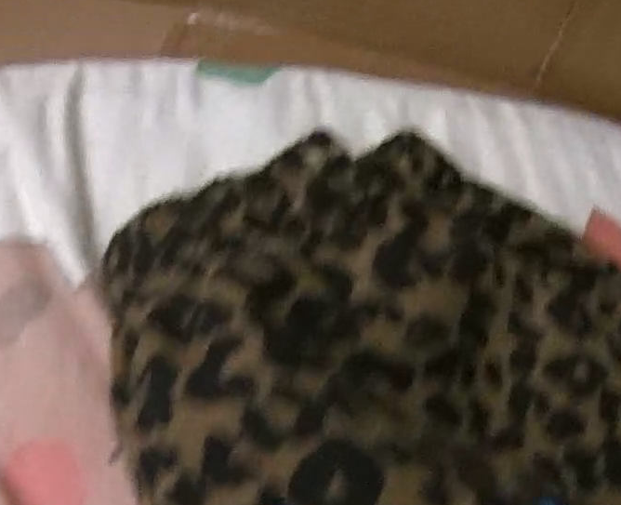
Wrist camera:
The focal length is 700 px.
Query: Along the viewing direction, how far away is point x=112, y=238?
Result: The depth is 27.9 centimeters.
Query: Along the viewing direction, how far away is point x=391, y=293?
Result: The depth is 25.0 centimeters.
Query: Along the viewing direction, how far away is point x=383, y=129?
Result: The depth is 34.0 centimeters.
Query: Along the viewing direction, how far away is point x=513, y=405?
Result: The depth is 24.4 centimeters.
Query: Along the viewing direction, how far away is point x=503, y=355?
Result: The depth is 25.5 centimeters.
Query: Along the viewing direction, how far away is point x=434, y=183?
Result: The depth is 29.3 centimeters.
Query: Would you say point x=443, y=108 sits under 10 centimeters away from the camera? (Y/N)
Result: N
